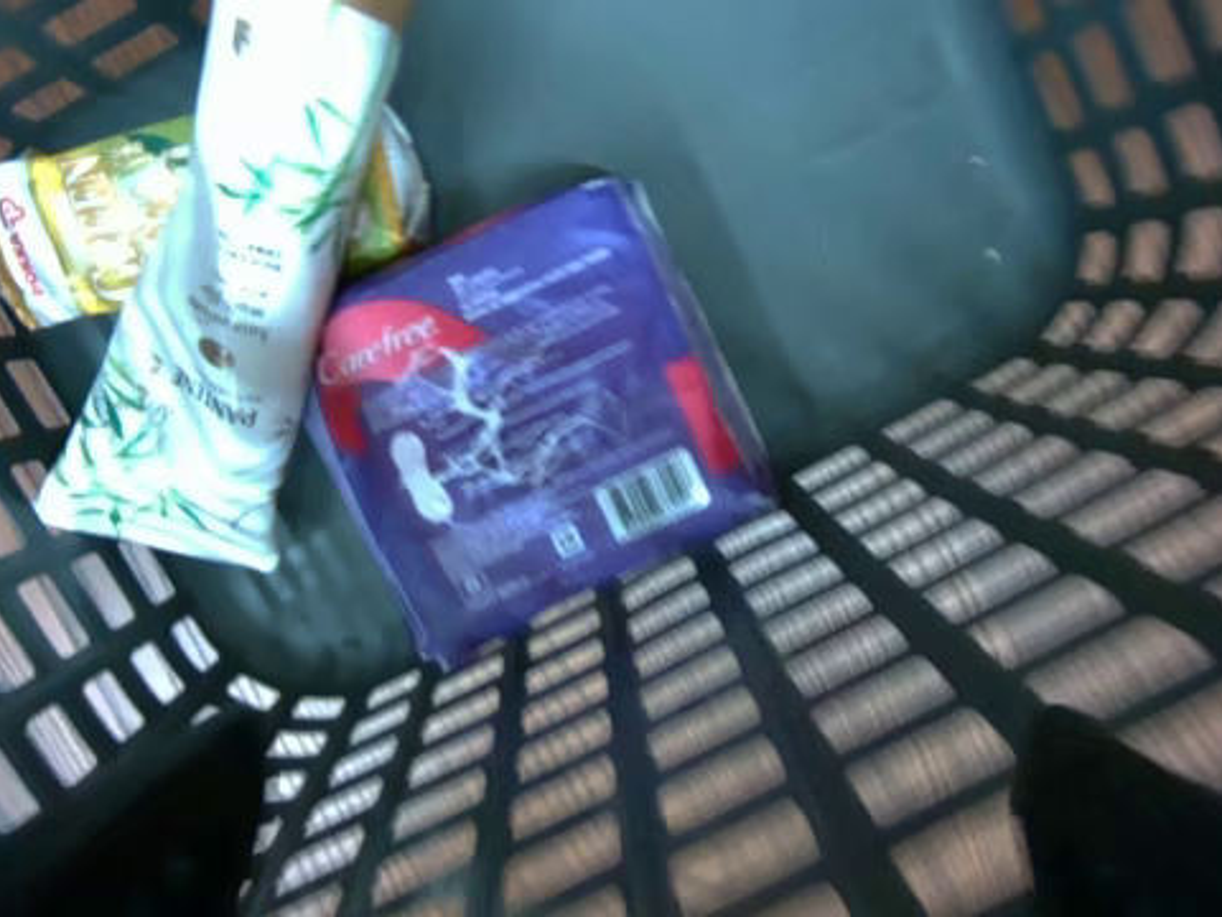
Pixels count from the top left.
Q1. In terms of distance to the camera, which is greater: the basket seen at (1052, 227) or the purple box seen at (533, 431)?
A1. the basket

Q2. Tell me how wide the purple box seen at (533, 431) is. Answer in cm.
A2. 13 cm

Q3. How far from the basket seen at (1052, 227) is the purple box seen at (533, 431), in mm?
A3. 206 mm

